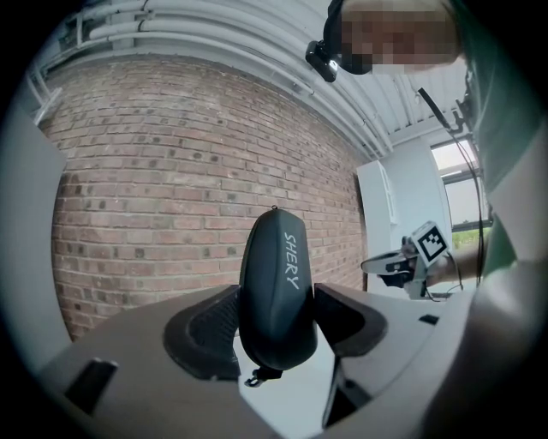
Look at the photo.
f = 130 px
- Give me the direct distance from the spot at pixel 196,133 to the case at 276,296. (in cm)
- 72.5 centimeters
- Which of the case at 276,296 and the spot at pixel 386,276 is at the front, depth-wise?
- the case at 276,296
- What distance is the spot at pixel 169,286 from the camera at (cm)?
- 37.5 centimeters
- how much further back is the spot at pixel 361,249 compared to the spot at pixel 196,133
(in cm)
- 73.2 centimeters
